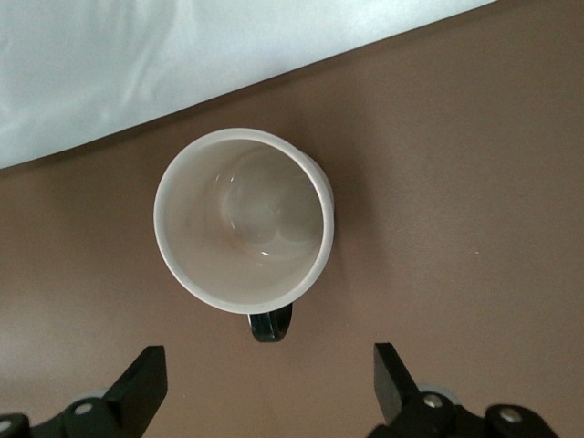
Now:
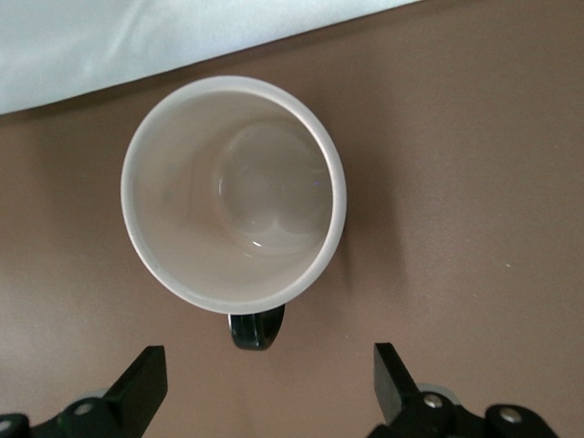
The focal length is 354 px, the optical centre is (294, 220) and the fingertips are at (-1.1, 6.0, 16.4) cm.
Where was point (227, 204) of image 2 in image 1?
[235, 223]
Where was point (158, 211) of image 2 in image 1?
[182, 235]
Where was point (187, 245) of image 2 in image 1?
[208, 260]
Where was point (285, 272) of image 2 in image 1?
[290, 275]
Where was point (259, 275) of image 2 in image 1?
[270, 280]
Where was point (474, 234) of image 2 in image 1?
[447, 228]
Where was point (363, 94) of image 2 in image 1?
[341, 119]
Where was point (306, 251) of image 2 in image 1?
[306, 255]
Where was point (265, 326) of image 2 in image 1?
[278, 321]
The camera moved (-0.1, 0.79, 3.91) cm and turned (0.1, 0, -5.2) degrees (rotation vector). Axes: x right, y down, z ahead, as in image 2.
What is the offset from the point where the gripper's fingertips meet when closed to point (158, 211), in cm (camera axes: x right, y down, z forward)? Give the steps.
Match in image 1: (182, 235)
Lens distortion: small
Without the rotation = (182, 235) rotated by (-0.1, 0, 5.2) degrees = (181, 225)
Shift in x = 181 - 158 = 23 px
Pixels from centre = 181 - 294 = -113 px
Depth = (focal length · move right - pixels from centre · move ahead) / shift = (354 · (-0.1) - (-113) · 3.91) / 23 = (-35.4 - (-441.83)) / 23 = 406.43 / 23 = 17.7 cm
Right of the camera = (x - centre x) · depth / focal length = (158 - 294) · 17.7 / 354 = -6.8 cm
Down from the camera = (y - centre y) · depth / focal length = (211 - 220) · 17.7 / 354 = -0.4 cm
From the fingertips = (right, down, depth) - fingertips = (-6.8, -0.4, 17.7) - (-1.1, 6.0, 16.4) = (-5.7, -6.4, 1.3) cm
Between the fingers? no
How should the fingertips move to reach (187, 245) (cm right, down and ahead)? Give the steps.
Match in image 1: (208, 260)
Lens distortion: small
Without the rotation = (208, 260) rotated by (-0.1, 0, 5.2) degrees = (205, 253)
Shift in x = 205 - 187 = 18 px
Pixels from centre = 205 - 294 = -89 px
Depth = (focal length · move right - pixels from centre · move ahead) / shift = (354 · (-0.1) - (-89) · 3.91) / 18 = (-35.4 - (-347.99)) / 18 = 312.59 / 18 = 17.4 cm
Right of the camera = (x - centre x) · depth / focal length = (187 - 294) · 17.4 / 354 = -5.3 cm
Down from the camera = (y - centre y) · depth / focal length = (245 - 220) · 17.4 / 354 = 1.2 cm
From the fingertips = (right, down, depth) - fingertips = (-5.3, 1.2, 17.4) - (-1.1, 6.0, 16.4) = (-4.2, -4.8, 1.0) cm
Between the fingers? no
